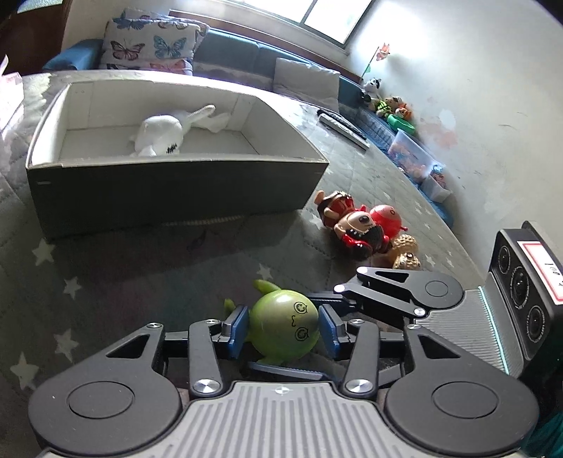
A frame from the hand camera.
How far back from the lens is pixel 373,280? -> About 19.2cm.
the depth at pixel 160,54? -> Approximately 110.0cm.
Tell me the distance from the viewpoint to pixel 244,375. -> It's about 15.9cm away.
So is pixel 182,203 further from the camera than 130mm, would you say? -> Yes
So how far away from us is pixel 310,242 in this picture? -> 28.7cm from the camera.
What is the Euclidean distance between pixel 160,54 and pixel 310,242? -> Roughly 157.3cm.
